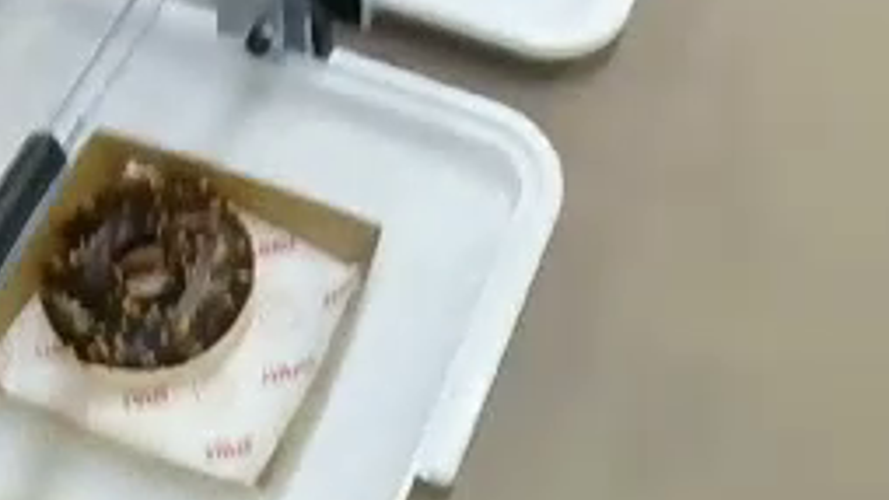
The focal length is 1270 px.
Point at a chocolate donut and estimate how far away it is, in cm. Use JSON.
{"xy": [148, 267], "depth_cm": 53.5}
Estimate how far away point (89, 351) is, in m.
0.514
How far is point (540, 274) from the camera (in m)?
0.577
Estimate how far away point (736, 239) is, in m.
0.594
